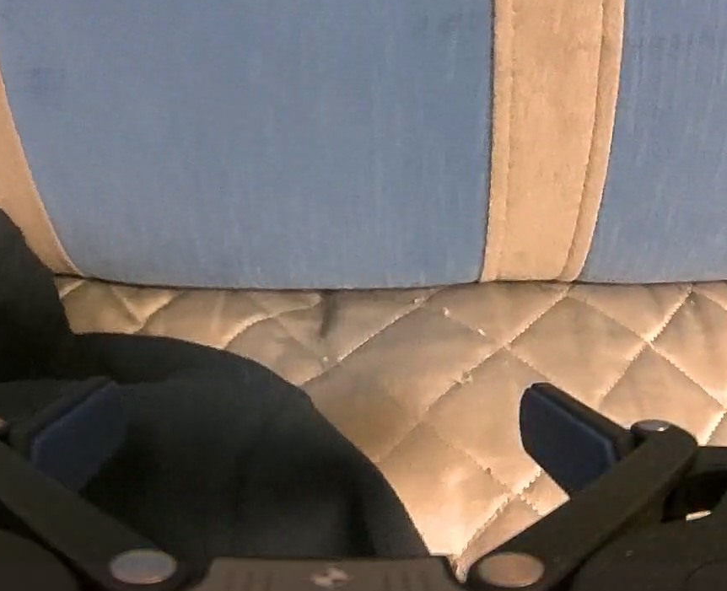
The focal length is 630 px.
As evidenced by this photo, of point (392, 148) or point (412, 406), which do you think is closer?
point (392, 148)

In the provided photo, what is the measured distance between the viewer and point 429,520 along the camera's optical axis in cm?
18.3

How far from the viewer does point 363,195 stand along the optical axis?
18.2 centimetres

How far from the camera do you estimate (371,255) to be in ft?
0.654

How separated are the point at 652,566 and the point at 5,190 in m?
0.222

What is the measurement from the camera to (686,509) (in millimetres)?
81

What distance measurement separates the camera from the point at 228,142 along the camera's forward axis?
0.572ft

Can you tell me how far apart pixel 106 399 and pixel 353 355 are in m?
0.122

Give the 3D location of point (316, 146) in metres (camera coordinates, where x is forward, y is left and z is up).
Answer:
(0.172, 0.013, 0.042)

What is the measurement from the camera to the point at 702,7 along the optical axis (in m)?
0.131

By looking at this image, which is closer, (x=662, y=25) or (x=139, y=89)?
(x=662, y=25)

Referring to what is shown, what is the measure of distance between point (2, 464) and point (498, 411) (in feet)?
0.534

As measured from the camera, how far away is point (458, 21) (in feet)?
0.473

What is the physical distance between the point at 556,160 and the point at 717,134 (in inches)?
1.95

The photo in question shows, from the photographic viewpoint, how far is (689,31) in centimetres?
13.6

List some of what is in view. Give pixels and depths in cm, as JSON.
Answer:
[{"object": "quilted beige cover", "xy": [498, 358], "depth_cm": 21.8}]

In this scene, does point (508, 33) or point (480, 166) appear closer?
point (508, 33)

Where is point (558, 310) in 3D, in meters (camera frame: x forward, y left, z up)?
(0.227, -0.073, -0.006)
